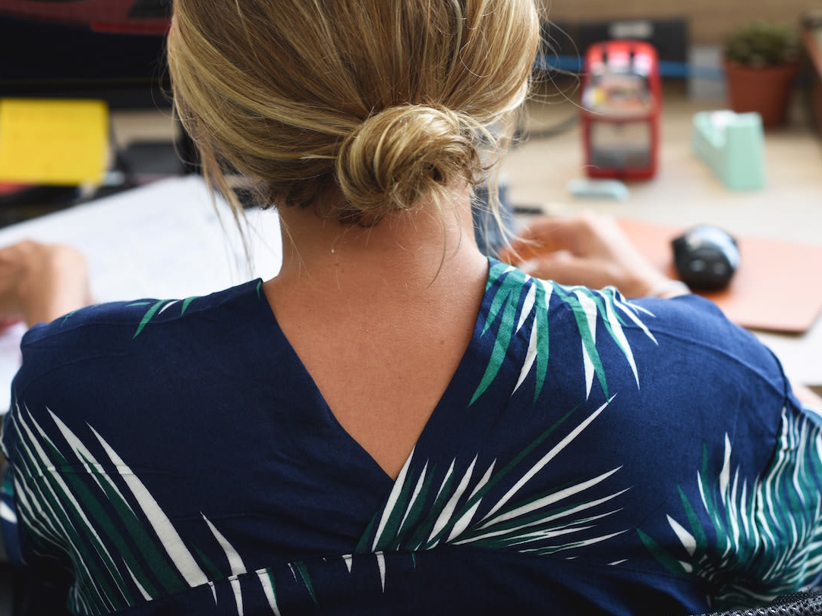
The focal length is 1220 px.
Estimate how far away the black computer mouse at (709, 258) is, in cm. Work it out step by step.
Edge pixels: (673, 258), (740, 258)
True size ~ 6.3 cm
Size in the image = 740 - 673 = 67 px
Distance = focal length * true size / size in the image = 1220 * 6.3 / 67 = 114.7 cm
